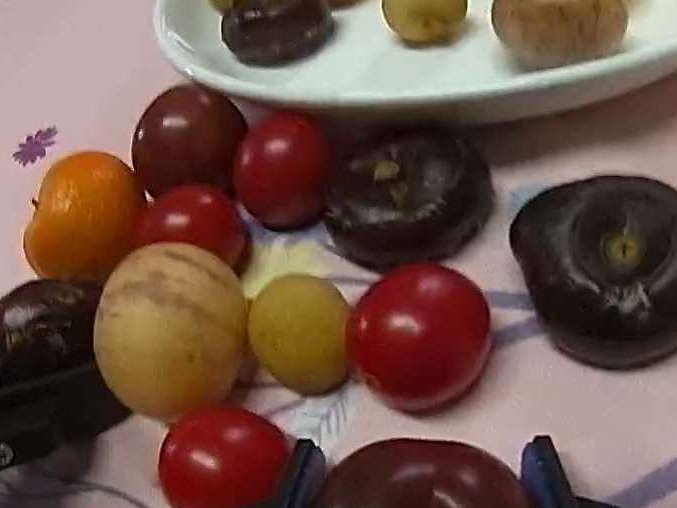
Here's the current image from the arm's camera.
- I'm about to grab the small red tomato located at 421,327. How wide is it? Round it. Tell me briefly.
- For the small red tomato located at 421,327, the width is 3 cm.
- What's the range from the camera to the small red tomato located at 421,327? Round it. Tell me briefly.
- The small red tomato located at 421,327 appears at a camera distance of 12 cm.
